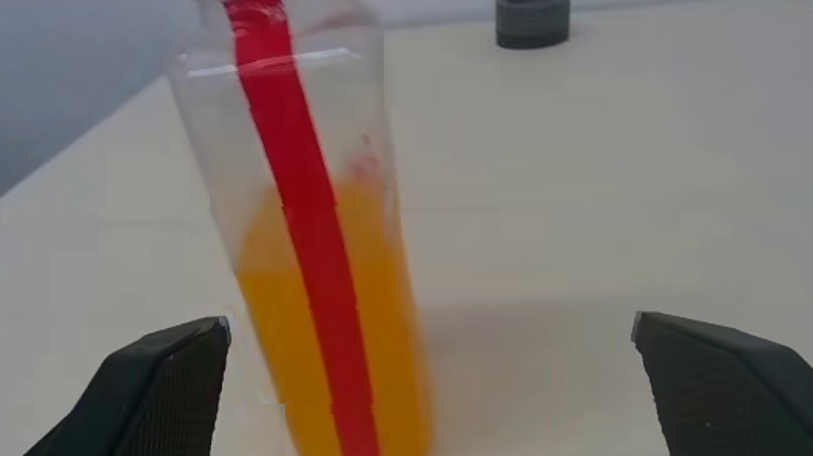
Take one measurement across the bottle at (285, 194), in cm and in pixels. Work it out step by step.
Real span ≈ 4.1 cm
Edge pixels: (211, 204), (395, 180)
Span in pixels = √((395 - 211)² + (204 - 180)²) = 186 px
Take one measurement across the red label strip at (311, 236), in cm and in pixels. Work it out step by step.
Real span ≈ 1.1 cm
Edge pixels: (292, 242), (340, 229)
Span in pixels = √((340 - 292)² + (242 - 229)²) = 50 px
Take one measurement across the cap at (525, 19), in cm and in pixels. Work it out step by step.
Real span ≈ 5.6 cm
Edge pixels: (497, 19), (570, 19)
Span in pixels = 570 - 497 = 73 px
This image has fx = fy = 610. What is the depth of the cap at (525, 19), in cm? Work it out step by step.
Depth = focal length × real span / span in pixels = 610 × 5.6 / 73 = 46.8 cm
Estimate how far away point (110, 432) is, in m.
0.06
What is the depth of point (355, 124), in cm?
12.6
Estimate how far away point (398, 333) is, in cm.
15.4
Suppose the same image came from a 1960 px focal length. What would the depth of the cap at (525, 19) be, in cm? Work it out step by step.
Depth = focal length × real span / span in pixels = 1960 × 5.6 / 73 = 150.4 cm
